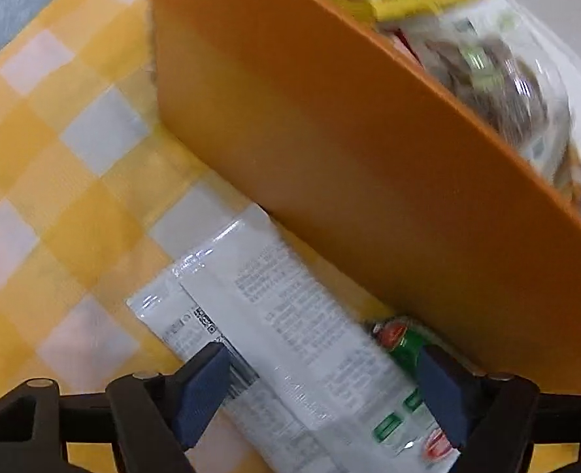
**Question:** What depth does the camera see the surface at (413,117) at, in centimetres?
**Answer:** 9.0 centimetres from the camera.

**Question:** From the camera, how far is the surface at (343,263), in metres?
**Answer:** 0.175 metres from the camera.

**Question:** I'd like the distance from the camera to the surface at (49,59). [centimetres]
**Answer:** The camera is 18.3 centimetres from the surface at (49,59).

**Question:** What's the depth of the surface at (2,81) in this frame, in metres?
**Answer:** Roughly 0.178 metres.

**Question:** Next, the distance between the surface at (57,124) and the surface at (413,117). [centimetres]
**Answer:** About 14.9 centimetres, straight-line.

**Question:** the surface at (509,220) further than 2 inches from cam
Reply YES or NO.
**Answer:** YES

